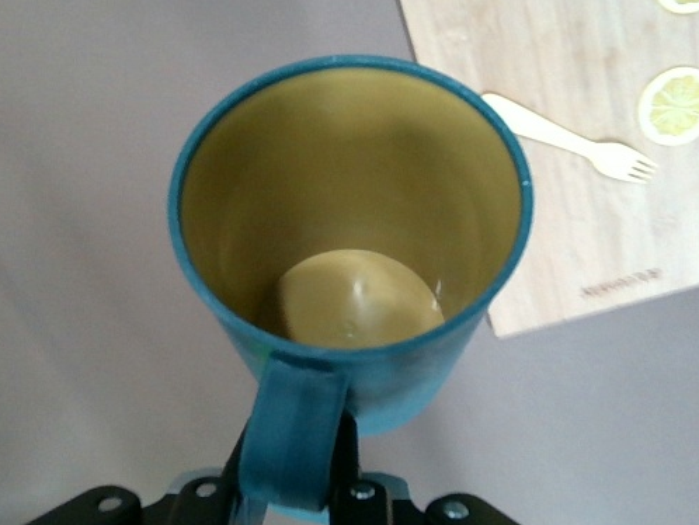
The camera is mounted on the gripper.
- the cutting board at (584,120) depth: 44.5 centimetres
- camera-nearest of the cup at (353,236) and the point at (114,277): the cup at (353,236)
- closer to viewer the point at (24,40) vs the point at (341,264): the point at (341,264)
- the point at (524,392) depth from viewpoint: 56.2 centimetres
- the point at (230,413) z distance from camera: 58.8 centimetres
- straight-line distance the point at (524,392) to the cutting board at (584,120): 27.6 centimetres
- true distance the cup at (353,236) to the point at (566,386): 44.1 centimetres
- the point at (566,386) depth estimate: 55.8 centimetres
